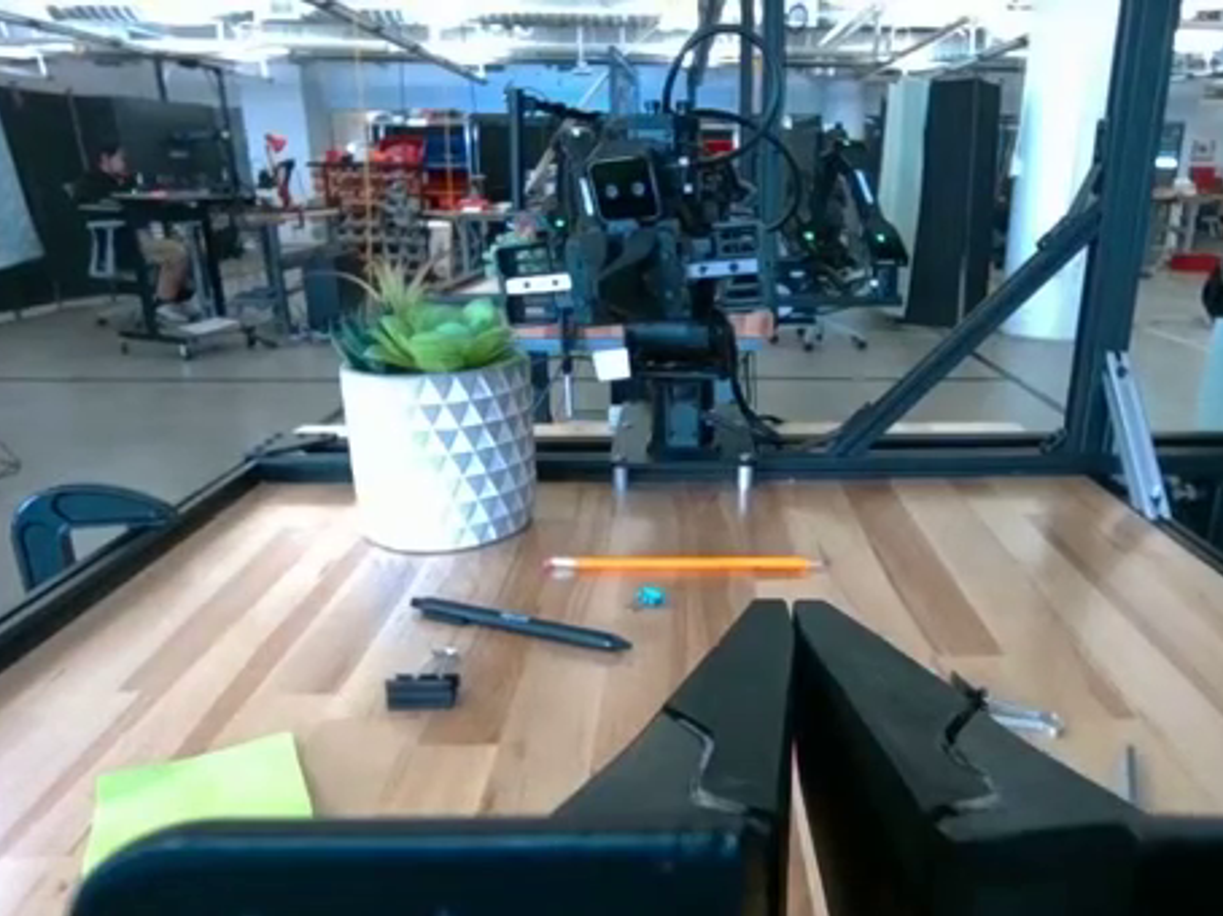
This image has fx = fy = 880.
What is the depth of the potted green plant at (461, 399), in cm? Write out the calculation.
Real span ≈ 12.4 cm
Endpoints: (347, 415), (529, 391)
Span in pixels = √((529 − 347)² + (415 − 391)²) = 184 px
Depth = focal length × real span / span in pixels = 880 × 12.4 / 184 = 59.3 cm
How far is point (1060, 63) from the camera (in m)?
4.680
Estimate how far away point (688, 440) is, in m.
0.761
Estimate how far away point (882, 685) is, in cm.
8.1
